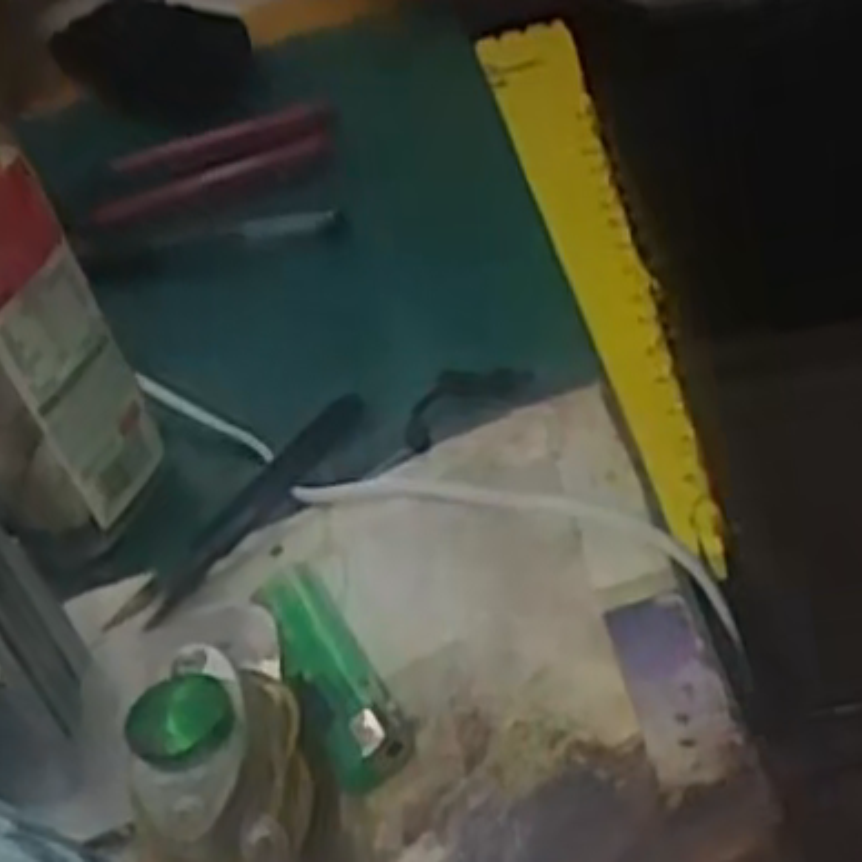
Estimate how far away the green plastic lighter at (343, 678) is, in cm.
40.6
